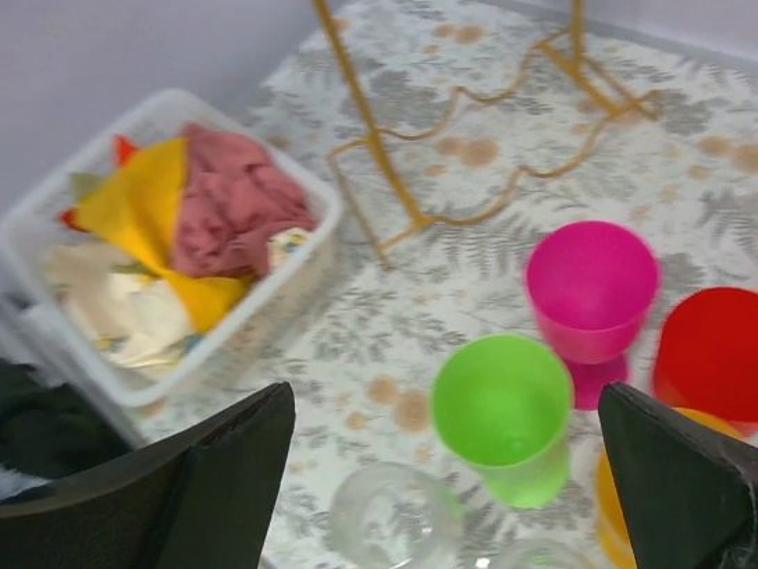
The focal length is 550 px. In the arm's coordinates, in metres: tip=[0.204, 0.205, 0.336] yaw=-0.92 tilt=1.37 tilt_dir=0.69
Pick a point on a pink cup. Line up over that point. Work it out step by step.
Pink cup: at (591, 271)
Spot straight below the gripper: (536, 542)
Error right in the picture ~ 0.060 m
Error up in the picture ~ 0.170 m
Picture right, in the arm's axes = (cos(yaw), sin(yaw)) = (cos(-0.92), sin(-0.92)) = (0.606, -0.796)
Picture up, in the arm's axes = (-sin(yaw), cos(yaw)) = (0.796, 0.606)
Move = error right * picture right + error up * picture up = 0.060 * (0.606, -0.796) + 0.170 * (0.796, 0.606) = (0.172, 0.055) m
Target = tip + move = (0.204, 0.205) + (0.172, 0.055) = (0.376, 0.260) m
Length of the move = sqrt(0.172**2 + 0.055**2) = 0.181 m
Lined up to begin with (within 0.02 m)? 0.181 >= 0.02, so no
